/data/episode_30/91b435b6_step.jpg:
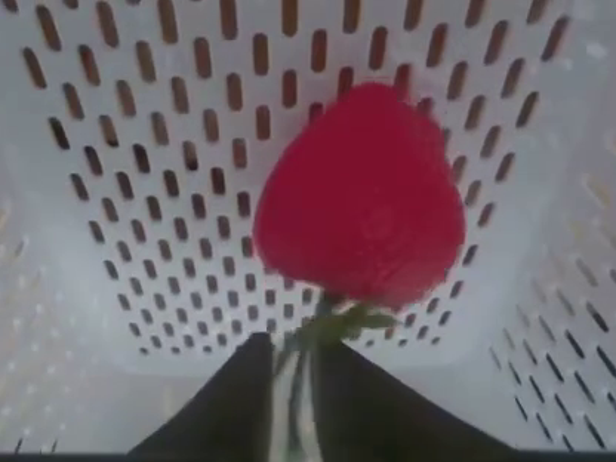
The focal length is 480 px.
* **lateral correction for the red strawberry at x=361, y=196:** right
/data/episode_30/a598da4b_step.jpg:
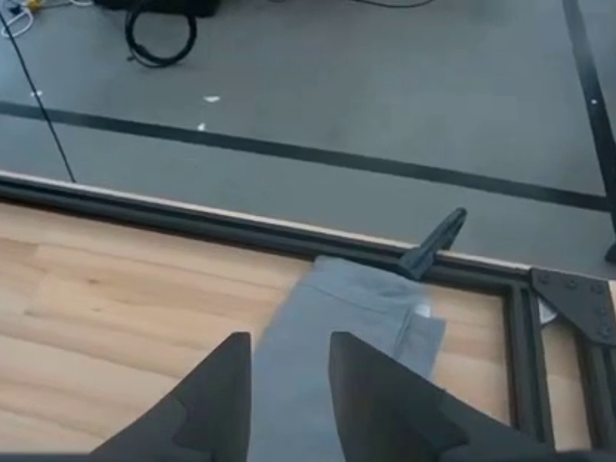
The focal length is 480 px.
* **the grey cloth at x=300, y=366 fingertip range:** 27.2 centimeters
